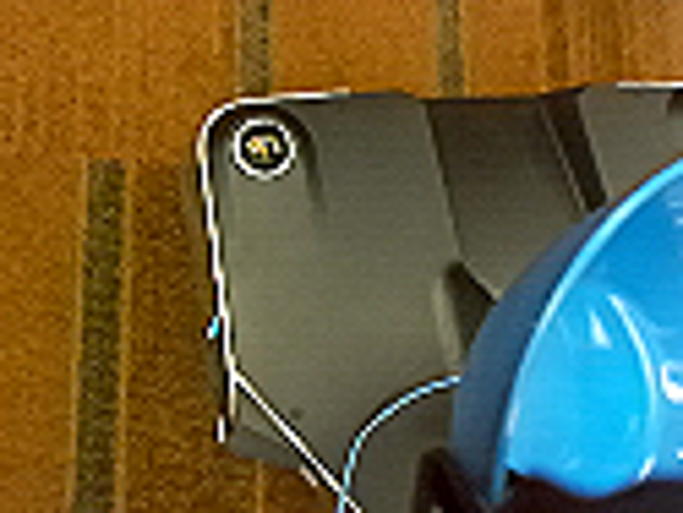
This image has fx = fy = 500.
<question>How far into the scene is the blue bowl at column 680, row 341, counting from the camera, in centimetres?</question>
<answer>Somewhere near 17.0 centimetres.</answer>
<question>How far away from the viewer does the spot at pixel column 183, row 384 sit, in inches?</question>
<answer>Estimated at 27.5 inches.</answer>
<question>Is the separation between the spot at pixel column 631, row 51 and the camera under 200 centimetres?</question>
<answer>yes</answer>
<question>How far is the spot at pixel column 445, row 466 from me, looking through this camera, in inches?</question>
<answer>Maybe 4.6 inches.</answer>
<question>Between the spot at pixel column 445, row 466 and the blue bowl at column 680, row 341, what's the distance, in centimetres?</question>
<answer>11.1 centimetres or so.</answer>
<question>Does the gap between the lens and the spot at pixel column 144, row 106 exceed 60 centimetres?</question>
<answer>yes</answer>
